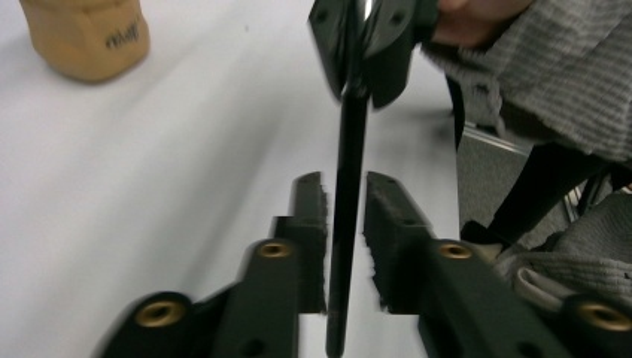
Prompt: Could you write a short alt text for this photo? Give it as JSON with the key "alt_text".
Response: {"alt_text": "A thin black rod-like object upright between dark gripper jaws above a white table, with a person's patterned sleeve at the upper right."}

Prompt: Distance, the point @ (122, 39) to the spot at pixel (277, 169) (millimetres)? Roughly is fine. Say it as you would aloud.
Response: One hundred sixty-three millimetres

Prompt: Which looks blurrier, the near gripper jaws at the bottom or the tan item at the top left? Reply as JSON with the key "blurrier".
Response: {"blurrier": "near gripper jaws"}

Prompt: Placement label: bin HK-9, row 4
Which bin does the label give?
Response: HK-9

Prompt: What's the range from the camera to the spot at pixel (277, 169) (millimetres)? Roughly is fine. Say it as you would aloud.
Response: Two hundred fifty millimetres

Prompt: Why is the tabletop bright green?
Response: The tabletop is actually white or pale grey, not bright green.

